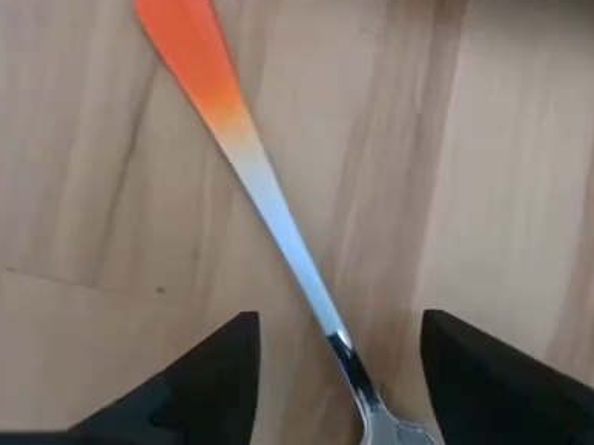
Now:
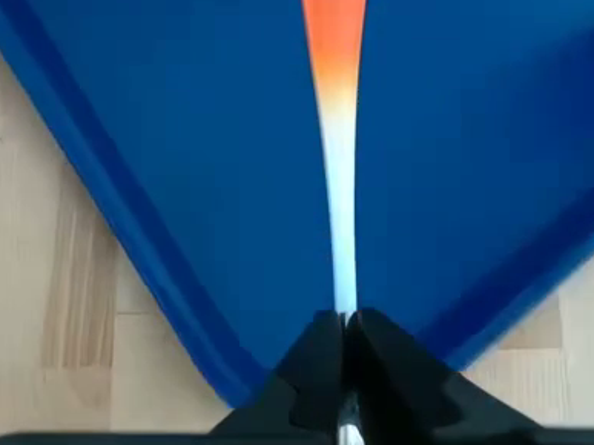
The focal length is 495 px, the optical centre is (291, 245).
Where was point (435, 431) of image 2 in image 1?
on the gripper
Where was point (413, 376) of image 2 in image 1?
on the gripper
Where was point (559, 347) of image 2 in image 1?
out of view
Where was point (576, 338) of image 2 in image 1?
out of view
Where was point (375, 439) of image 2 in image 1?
on the gripper
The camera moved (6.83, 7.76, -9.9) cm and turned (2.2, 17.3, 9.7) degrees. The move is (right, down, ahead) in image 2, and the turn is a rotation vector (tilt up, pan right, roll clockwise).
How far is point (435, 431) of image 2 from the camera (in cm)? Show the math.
In image 1: it moves with the camera, so can't triangulate
Depth ≈ 5.7 cm
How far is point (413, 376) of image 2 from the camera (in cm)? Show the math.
In image 1: it moves with the camera, so can't triangulate
Depth ≈ 7.1 cm
